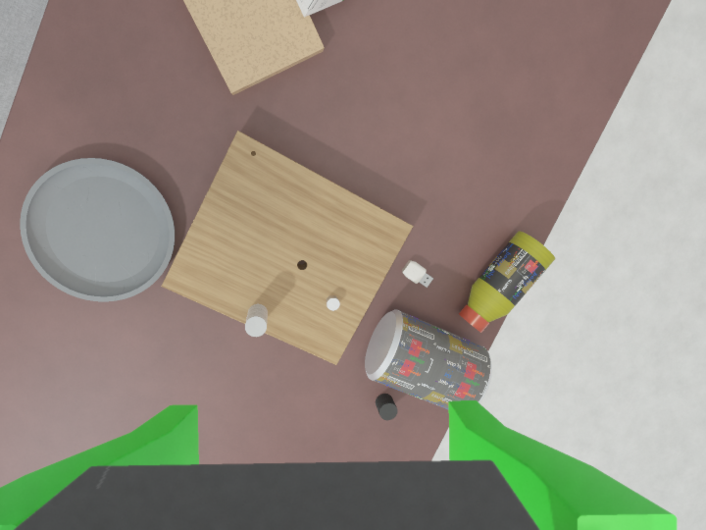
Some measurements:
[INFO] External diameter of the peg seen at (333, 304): 0.012 m
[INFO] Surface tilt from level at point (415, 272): 1 deg
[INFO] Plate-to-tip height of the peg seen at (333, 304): 0.010 m
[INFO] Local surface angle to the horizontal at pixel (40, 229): 29 deg
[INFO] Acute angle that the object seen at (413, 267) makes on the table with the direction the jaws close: 37 deg
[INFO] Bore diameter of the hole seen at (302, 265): 0.010 m
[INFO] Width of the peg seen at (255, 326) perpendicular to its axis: 0.019 m
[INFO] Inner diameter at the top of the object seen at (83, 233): 0.123 m
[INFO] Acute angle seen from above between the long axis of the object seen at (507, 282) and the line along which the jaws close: 49 deg
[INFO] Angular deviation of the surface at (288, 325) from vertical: 90 deg
